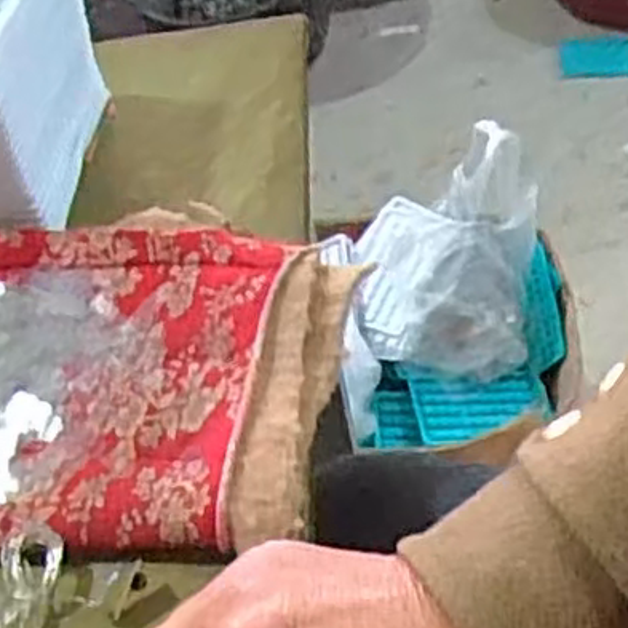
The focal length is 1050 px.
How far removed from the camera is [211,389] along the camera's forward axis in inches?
17.16

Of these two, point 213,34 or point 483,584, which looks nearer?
point 483,584

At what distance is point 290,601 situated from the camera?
29.3 cm

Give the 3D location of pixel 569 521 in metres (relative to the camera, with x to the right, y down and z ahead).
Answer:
(0.073, 0.059, 0.298)

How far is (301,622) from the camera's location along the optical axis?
288mm

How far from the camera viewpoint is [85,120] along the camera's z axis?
1.909 feet

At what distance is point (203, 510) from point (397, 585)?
10.8 centimetres

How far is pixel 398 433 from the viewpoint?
99.9 centimetres

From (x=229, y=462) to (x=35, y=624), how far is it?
0.092 metres

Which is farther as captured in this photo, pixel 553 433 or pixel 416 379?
pixel 416 379

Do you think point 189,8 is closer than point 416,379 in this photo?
No

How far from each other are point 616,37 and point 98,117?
1373mm

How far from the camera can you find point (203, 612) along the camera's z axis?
30.4 cm

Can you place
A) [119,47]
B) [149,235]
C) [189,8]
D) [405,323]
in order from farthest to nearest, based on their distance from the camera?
1. [189,8]
2. [405,323]
3. [119,47]
4. [149,235]

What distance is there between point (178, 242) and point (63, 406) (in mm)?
94

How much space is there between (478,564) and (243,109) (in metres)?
0.353

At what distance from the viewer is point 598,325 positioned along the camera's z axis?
1321mm

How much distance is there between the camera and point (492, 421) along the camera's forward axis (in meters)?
1.000

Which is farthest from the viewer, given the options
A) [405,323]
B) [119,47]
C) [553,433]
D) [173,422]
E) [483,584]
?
[405,323]

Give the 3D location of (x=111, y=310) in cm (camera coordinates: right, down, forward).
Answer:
(-9.1, -0.1, 47.1)

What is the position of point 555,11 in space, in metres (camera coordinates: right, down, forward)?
(0.419, -0.524, 1.855)

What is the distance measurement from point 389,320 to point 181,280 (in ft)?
1.765

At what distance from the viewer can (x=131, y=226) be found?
489 millimetres
